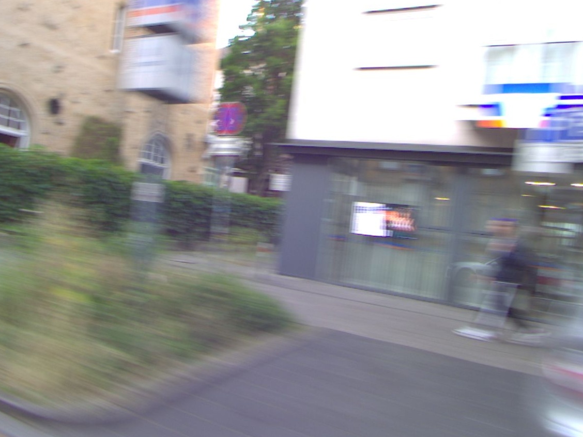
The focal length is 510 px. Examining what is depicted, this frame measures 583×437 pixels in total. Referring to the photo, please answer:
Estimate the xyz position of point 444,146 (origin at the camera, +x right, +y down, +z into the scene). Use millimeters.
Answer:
(3150, -1430, 10777)

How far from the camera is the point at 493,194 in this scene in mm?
10612

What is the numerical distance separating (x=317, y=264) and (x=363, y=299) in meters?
2.04

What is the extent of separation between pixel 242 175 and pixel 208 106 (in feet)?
33.8

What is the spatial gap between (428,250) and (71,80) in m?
11.6

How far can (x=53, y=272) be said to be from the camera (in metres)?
4.69

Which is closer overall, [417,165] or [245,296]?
[245,296]

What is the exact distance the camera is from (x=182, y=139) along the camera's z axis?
64.3 feet

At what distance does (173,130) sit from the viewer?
1907 cm

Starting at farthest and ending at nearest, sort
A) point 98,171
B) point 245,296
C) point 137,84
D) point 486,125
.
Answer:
point 98,171, point 486,125, point 245,296, point 137,84

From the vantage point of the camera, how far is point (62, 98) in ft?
49.3

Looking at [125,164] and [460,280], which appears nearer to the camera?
[460,280]

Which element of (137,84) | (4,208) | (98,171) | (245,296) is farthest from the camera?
(98,171)

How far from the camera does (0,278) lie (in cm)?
483

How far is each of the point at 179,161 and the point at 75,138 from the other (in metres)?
4.62

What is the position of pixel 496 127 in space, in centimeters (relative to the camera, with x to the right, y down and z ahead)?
(348, -148, 893)

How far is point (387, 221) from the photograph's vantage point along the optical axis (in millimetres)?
11258

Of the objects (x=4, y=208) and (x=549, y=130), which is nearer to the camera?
(x=549, y=130)

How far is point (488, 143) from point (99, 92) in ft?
39.5

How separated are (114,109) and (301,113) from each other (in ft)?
25.9

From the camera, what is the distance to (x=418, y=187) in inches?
442

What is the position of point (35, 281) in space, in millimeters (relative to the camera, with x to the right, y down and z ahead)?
(-2591, 613, 5005)

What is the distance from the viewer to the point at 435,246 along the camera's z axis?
11.0m
